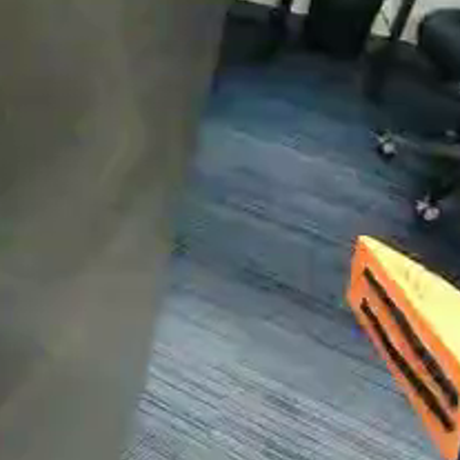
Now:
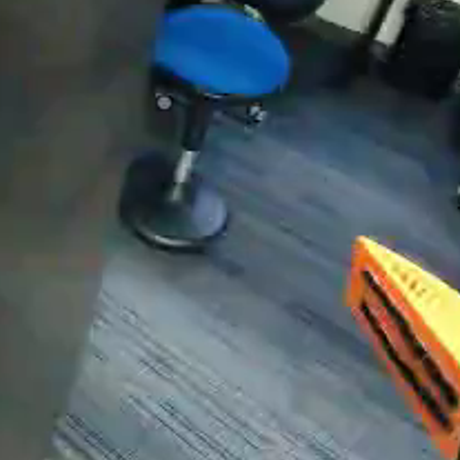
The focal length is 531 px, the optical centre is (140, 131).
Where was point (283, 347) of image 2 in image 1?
[231, 310]
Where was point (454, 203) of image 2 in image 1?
[376, 153]
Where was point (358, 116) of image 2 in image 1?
[282, 86]
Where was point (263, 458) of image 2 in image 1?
[222, 414]
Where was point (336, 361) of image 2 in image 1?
[281, 313]
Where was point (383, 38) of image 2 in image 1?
[296, 10]
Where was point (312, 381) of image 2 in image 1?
[260, 335]
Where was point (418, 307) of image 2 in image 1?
on the gripper
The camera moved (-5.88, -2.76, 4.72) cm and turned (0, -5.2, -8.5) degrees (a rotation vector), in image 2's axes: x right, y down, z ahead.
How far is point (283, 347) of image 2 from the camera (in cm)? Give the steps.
In image 1: (231, 310)
Lens distortion: small
With the camera's turn undone = (231, 310) rotated by (0, 5.2, 8.5) degrees = (253, 328)
Parallax in x = 253 - 283 = -30 px
Pixels from centre = 253 - 140 = 113 px
Depth = (focal length * move right - pixels from centre * move ahead) / parallax = (531 * (-5.88) - 113 * 4.72) / (-30) = (-3122.28 - 533.36) / (-30) = -3655.64 / (-30) = 121.9 cm
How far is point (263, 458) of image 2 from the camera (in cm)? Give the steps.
In image 1: (222, 414)
Lens distortion: small
With the camera's turn undone = (222, 414) rotated by (0, 5.2, 8.5) degrees = (228, 431)
Parallax in x = 228 - 263 = -35 px
Pixels from centre = 228 - 140 = 88 px
Depth = (focal length * move right - pixels from centre * move ahead) / parallax = (531 * (-5.88) - 88 * 4.72) / (-35) = (-3122.28 - 415.36) / (-35) = -3537.64 / (-35) = 101.1 cm
